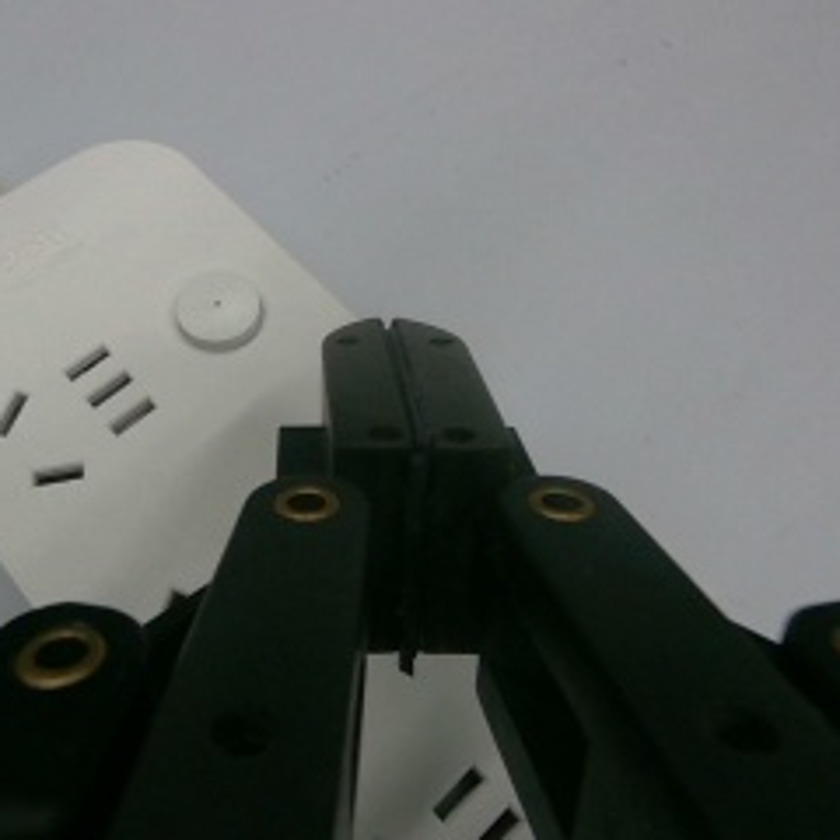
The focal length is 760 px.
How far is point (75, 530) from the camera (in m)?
0.11
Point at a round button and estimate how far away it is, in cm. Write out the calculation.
Pixel: (215, 306)
Opposite edges: (176, 311), (260, 311)
Apparent size = 260 - 176 = 84 px
Actual size: about 1.4 cm
Distance = focal length * actual size / apparent size = 760 * 1.4 / 84 = 12.7 cm
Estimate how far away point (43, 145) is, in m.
0.18
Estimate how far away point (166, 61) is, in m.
0.20
